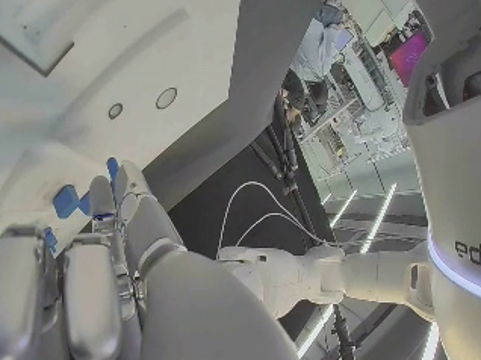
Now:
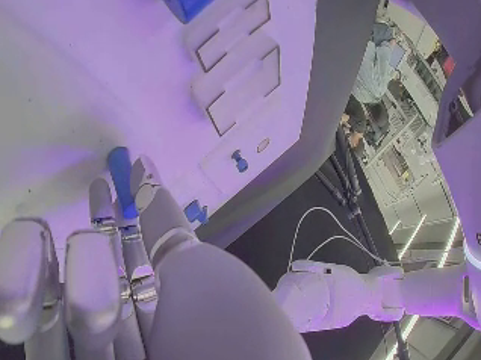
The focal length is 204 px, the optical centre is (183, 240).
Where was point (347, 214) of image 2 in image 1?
[282, 188]
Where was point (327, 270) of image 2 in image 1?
[261, 257]
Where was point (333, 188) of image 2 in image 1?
[269, 161]
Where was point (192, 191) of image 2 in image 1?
[62, 176]
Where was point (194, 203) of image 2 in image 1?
[69, 192]
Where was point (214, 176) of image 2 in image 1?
[92, 151]
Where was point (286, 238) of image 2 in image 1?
[217, 214]
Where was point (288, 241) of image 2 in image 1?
[218, 218]
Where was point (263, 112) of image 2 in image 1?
[161, 48]
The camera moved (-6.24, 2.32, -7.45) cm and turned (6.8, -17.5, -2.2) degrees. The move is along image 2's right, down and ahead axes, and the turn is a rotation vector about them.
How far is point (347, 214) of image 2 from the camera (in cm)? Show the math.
Match in image 1: (282, 188)
Lens distortion: too large to triangulate
Depth ~ 63.3 cm
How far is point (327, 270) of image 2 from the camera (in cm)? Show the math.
Match in image 1: (261, 257)
Lens distortion: too large to triangulate
Depth ~ 34.1 cm
